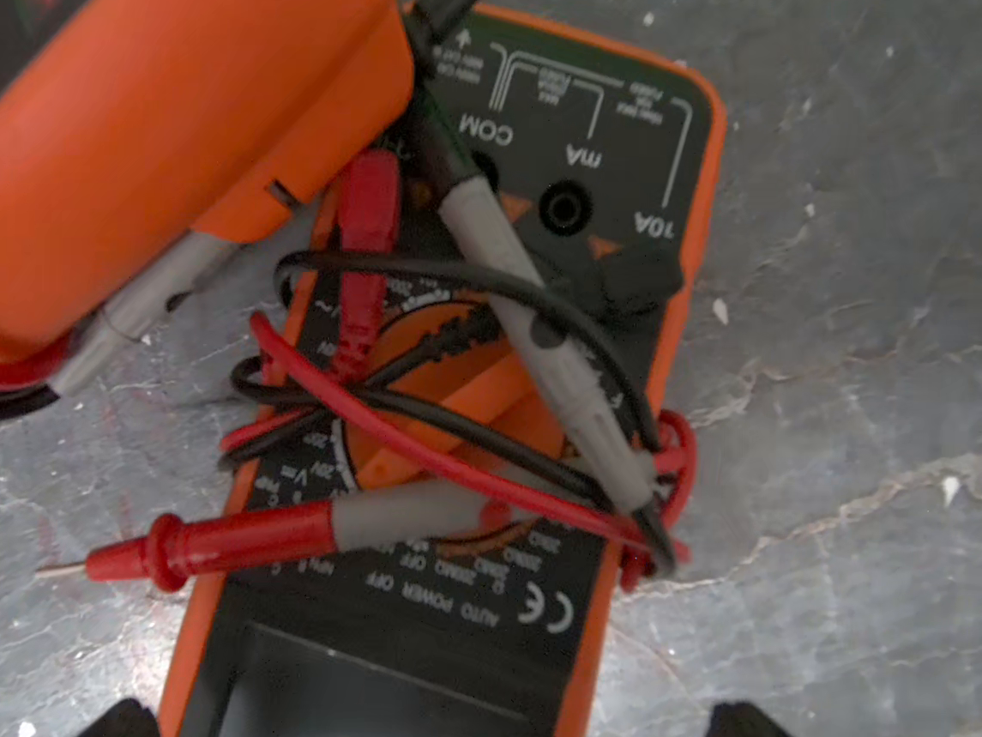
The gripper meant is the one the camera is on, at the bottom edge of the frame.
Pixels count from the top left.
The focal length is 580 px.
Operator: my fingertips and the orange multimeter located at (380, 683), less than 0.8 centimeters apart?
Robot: No
